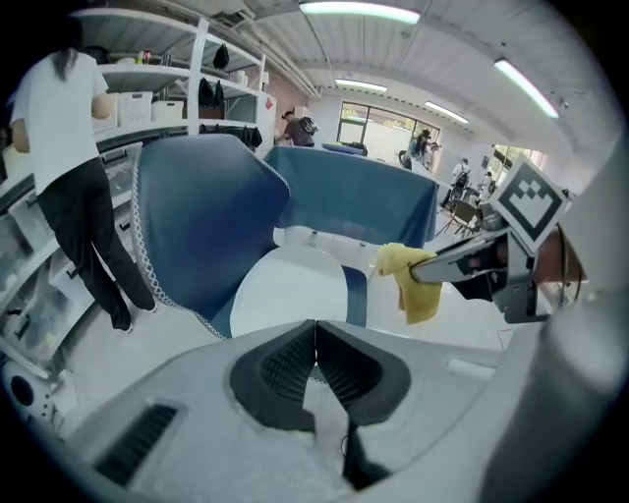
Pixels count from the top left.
quick q: the spot at column 344, row 344 farther from cam than the spot at column 349, row 124? (Y/N)
N
What's the depth to the spot at column 361, row 307 (cm)? Use a full sentence.
From the viewpoint of this photo, the spot at column 361, row 307 is 42.2 cm away.
At what distance from the camera does the spot at column 365, row 321 appear (cm)? Use a full sentence.
In this image, the depth of the spot at column 365, row 321 is roughly 38.8 cm.
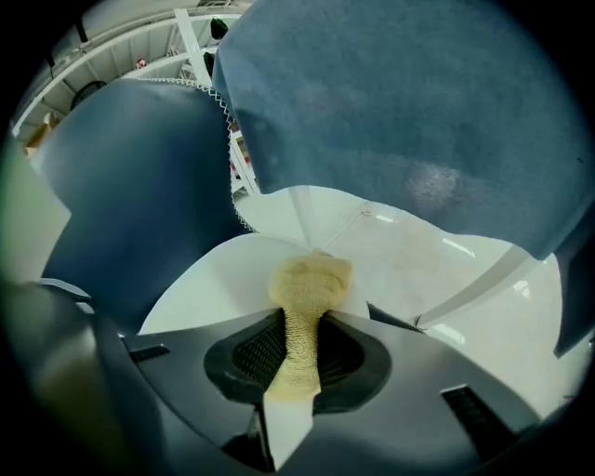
quick q: the spot at column 310, row 228 farther from cam than the spot at column 329, row 165? (Y/N)
Y
What's the depth to the spot at column 237, row 288 (cm)? Use a full sentence.
From the viewpoint of this photo, the spot at column 237, row 288 is 16.3 cm away.
At what distance from the camera does the spot at column 204, row 231 appear (cm)? Use a full sentence.
In this image, the depth of the spot at column 204, row 231 is roughly 21.6 cm.
